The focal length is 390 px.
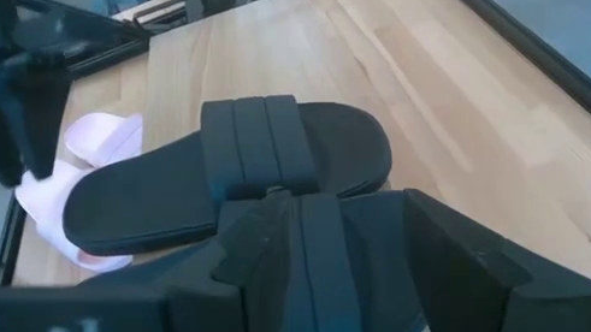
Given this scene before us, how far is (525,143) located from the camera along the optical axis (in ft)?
1.407

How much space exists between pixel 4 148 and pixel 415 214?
0.308 meters

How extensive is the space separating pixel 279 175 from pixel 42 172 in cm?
17.8

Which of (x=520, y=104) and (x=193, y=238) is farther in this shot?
(x=520, y=104)

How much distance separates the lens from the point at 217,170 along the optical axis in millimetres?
257

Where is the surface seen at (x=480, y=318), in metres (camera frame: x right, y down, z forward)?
(0.032, 0.027, 0.068)

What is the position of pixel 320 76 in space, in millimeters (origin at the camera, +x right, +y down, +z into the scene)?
(25, -86, 372)

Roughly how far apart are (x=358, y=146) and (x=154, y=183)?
155 millimetres

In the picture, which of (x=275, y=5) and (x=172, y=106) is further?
(x=275, y=5)

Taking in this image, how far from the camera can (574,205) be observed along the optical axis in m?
0.377

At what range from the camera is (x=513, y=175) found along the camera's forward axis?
0.412 metres

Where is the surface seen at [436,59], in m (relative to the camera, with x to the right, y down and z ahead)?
(0.199, -0.150, 0.536)

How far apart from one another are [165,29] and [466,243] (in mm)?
747

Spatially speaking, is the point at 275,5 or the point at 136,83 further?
the point at 136,83

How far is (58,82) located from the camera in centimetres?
29.2

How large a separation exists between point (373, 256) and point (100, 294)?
0.689 feet

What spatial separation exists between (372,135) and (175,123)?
19.9 centimetres

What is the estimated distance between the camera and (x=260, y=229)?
8.0 cm

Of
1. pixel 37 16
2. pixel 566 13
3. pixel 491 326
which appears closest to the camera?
pixel 491 326

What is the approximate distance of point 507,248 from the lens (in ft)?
0.233

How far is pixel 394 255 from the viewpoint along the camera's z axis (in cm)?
23.1

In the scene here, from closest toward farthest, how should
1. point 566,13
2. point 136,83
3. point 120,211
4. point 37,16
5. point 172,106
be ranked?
point 37,16 < point 120,211 < point 172,106 < point 136,83 < point 566,13

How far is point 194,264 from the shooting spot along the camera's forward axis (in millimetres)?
67
